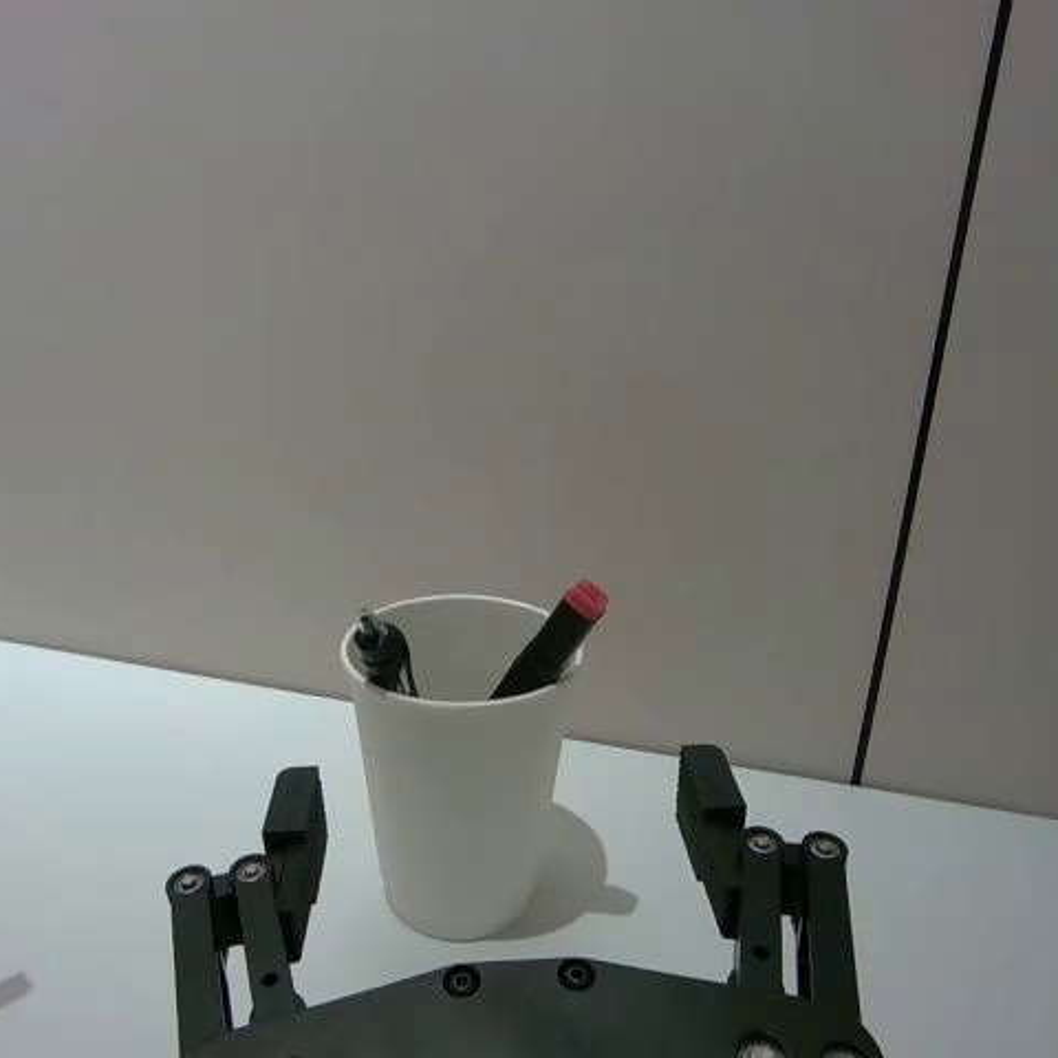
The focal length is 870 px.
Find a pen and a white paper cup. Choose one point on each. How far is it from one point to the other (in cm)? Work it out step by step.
Pen: pixel (545, 655), depth: about 27.4 cm
White paper cup: pixel (463, 765), depth: about 27.6 cm
Difference across the image: about 4.4 cm
Depth difference = 27.6 - 27.4 = 0.2 cm
Straight-line distance = sqrt(difference across the image^2 + depth difference^2) = sqrt(4.4^2 + 0.2^2) = 4.4 cm
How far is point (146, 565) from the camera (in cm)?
49.6
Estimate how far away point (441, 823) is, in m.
0.29
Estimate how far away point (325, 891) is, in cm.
34.8
